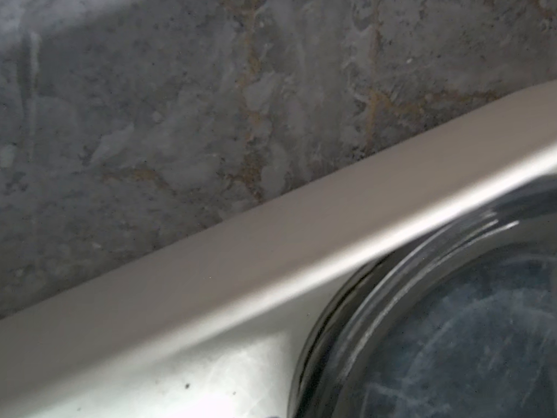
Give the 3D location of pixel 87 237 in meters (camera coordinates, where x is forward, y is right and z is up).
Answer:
(0.115, -0.054, -0.008)

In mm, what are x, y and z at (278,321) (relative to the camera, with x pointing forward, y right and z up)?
(120, 1, -35)

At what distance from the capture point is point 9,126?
10.9 centimetres

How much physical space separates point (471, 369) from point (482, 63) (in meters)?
0.09

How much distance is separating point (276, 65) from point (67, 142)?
61 millimetres

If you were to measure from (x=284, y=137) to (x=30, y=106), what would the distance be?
6.7 cm

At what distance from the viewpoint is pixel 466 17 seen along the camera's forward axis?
4.37 inches

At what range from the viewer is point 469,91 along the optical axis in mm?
115

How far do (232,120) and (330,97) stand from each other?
3.0cm

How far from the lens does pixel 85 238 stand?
115mm

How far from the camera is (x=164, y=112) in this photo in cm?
11.0

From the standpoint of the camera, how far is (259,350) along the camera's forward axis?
0.12m

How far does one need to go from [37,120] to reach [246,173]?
0.06 meters

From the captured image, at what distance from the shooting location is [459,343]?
0.363 ft

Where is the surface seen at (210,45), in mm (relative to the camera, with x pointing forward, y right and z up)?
(108, -18, 42)

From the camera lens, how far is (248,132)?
0.11 metres

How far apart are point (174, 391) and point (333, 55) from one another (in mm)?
110

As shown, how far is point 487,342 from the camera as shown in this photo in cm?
11.1
